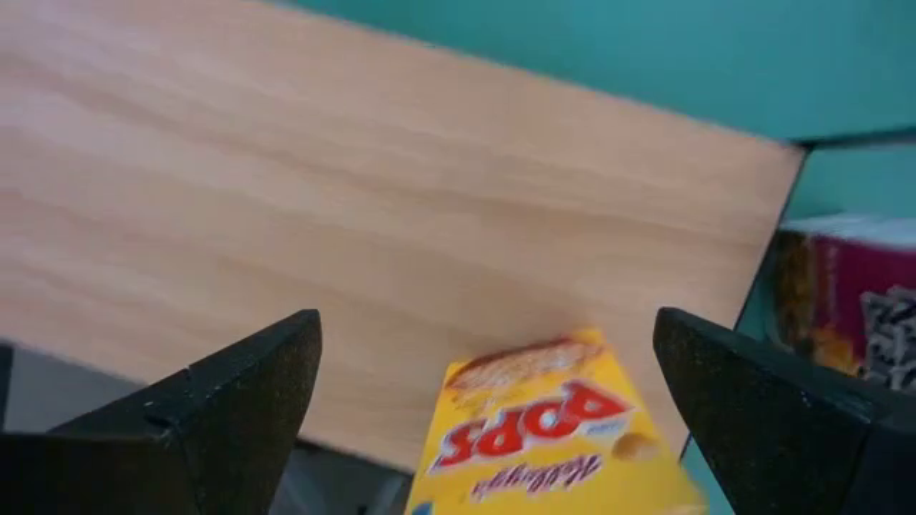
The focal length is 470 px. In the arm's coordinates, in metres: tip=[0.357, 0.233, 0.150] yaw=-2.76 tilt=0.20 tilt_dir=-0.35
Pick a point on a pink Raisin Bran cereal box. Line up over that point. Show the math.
Pink Raisin Bran cereal box: at (845, 262)
Going straight down, the gripper lands at: (516, 247)
Offset right in the picture ≈ 0.131 m
Offset up in the picture ≈ 0.000 m
Picture right, in the arm's axes = (cos(yaw), sin(yaw)) = (cos(-2.76), sin(-2.76)) = (-0.928, -0.372)
Picture up, in the arm's axes = (-sin(yaw), cos(yaw)) = (0.372, -0.928)
Move = offset right × picture right + offset up × picture up = 0.131 × (-0.928, -0.372) + 0.000 × (0.372, -0.928) = (-0.122, -0.049) m
New position = tip + move = (0.357, 0.233) + (-0.122, -0.049) = (0.235, 0.184) m
Distance to move = √((-0.122)² + (-0.049)²) = 0.131 m
Lined up to begin with (within 0.02 m)? 0.131 ≥ 0.02, so no
